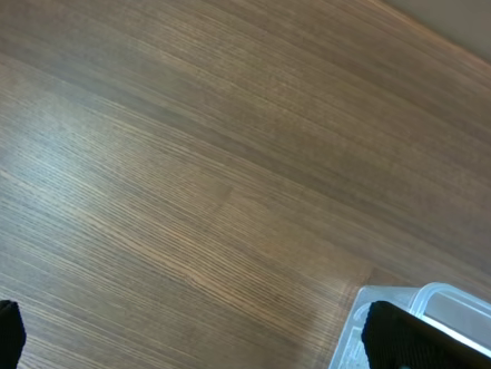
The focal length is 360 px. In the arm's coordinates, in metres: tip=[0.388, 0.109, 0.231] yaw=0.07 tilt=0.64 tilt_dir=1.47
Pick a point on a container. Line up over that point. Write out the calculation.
Container: at (457, 312)
Where the gripper would land: (162, 272)
Gap right in the image ~ 0.299 m
Gap up in the image ~ -0.041 m
Image right, in the arm's axes = (cos(yaw), sin(yaw)) = (cos(0.07), sin(0.07)) = (0.998, 0.070)
Image up, in the arm's axes = (-sin(yaw), cos(yaw)) = (-0.070, 0.998)
Move = gap right * image right + gap up * image up = 0.299 * (0.998, 0.070) + (-0.041) * (-0.070, 0.998) = (0.301, -0.020) m
New position = tip + move = (0.388, 0.109) + (0.301, -0.020) = (0.689, 0.089) m
Length of the move = sqrt(0.301**2 + (-0.020)**2) = 0.302 m
Lined up to begin with (within 0.02 m)? 0.302 >= 0.02, so no
